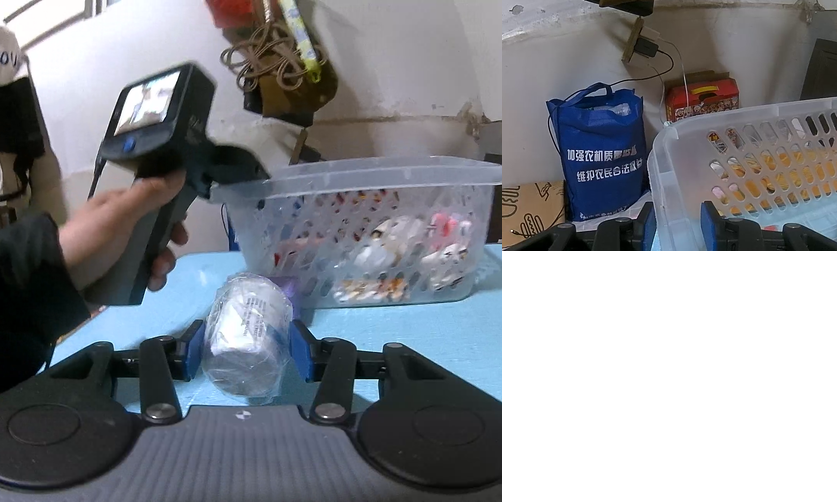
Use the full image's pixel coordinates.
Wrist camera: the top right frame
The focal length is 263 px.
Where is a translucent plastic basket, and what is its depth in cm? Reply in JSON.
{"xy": [780, 117], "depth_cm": 22.1}
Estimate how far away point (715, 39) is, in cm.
85.0
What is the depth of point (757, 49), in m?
0.934
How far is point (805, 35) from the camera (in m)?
1.010
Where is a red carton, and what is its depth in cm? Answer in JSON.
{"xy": [702, 100], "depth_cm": 86.1}
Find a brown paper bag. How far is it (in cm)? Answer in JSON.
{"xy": [519, 215], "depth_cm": 67.2}
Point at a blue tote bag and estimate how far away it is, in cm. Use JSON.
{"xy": [604, 152], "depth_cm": 66.8}
